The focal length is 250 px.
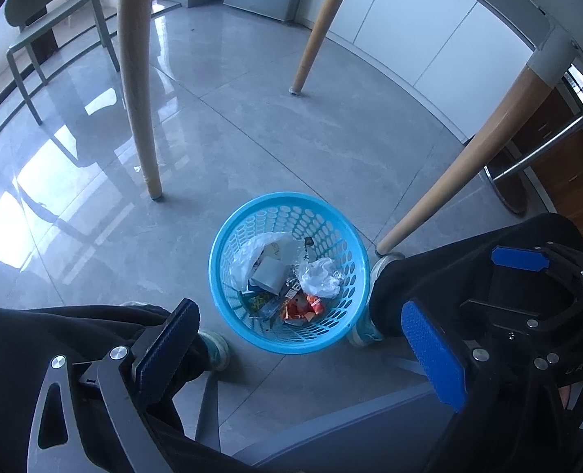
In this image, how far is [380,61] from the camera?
3.256 feet

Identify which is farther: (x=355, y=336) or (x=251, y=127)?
(x=251, y=127)

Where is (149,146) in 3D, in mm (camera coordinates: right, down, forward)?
(-286, -179, 423)

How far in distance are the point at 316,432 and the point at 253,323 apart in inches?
12.35

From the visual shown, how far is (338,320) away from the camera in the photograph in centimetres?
41.5

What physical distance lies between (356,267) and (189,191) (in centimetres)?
49.7

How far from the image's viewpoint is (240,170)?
2.332 ft

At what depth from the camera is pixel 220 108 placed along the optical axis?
0.769 m

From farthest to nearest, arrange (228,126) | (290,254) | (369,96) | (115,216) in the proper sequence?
(369,96)
(228,126)
(115,216)
(290,254)

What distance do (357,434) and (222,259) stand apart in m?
0.326

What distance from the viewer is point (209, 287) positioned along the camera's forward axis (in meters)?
0.596

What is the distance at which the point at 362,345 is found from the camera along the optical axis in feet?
1.918

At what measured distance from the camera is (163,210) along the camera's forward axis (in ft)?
2.062

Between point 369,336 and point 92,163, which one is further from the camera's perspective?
point 92,163

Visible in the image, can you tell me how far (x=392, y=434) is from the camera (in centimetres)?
16.3

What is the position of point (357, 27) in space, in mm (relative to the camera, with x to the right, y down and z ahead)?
(322, -1053, 903)

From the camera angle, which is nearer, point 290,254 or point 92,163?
point 290,254

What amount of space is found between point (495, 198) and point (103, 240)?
1.636 metres

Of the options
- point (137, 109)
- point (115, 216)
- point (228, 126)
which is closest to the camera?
point (137, 109)

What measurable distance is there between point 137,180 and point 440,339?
78.9 centimetres

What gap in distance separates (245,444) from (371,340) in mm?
438

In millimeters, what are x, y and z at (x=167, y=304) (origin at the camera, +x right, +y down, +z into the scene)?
(-313, 170, 560)

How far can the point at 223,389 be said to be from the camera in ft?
1.719
